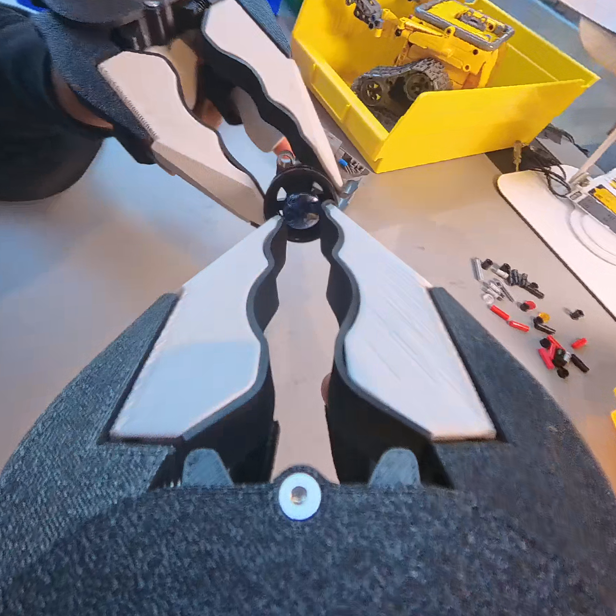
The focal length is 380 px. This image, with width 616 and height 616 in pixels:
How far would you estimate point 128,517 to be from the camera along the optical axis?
0.05m

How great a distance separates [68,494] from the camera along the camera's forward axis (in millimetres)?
60

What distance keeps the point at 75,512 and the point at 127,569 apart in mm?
14

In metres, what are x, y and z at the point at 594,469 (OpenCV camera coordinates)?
(0.045, 0.024, 0.064)

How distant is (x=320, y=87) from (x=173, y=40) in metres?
0.27

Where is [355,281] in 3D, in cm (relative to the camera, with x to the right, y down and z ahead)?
(1.2, -0.8, 9.8)

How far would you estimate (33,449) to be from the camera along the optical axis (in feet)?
0.21

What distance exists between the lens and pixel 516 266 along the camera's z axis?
0.36m

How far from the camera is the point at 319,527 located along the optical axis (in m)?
0.06

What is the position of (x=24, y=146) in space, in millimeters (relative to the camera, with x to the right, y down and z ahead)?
(-211, -123, 265)

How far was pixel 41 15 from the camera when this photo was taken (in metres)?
0.14

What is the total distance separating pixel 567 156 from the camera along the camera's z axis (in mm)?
498

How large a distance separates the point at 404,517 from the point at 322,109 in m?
0.46

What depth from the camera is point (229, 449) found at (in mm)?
76

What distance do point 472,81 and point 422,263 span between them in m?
0.22

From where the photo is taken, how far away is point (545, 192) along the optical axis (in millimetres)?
434
